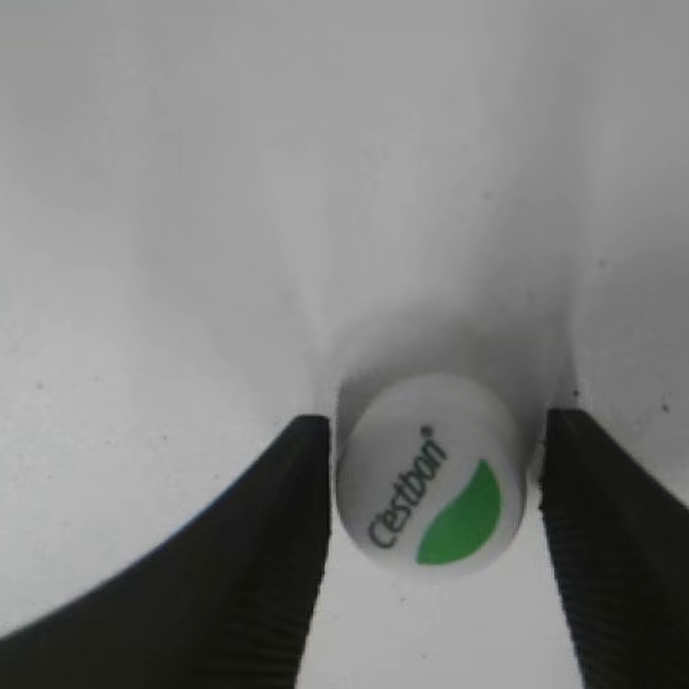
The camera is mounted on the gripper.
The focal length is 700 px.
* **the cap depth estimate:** 4.2 in
